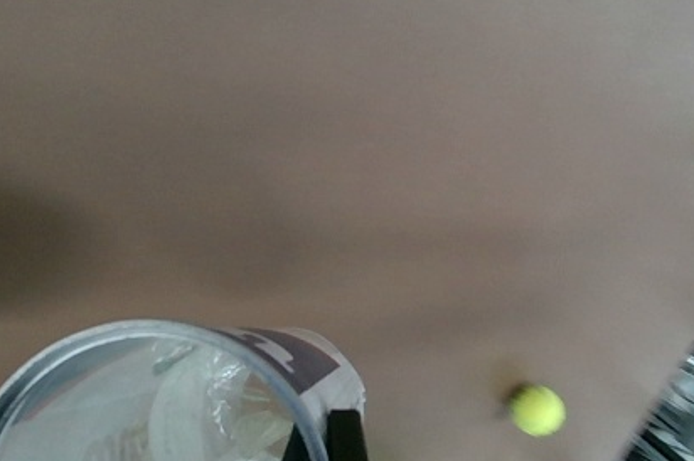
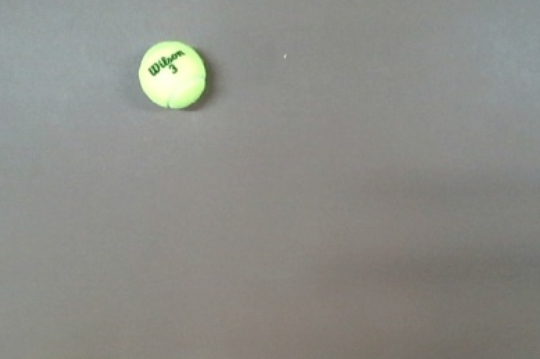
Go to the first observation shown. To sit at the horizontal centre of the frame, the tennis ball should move left.
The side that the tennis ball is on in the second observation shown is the left.
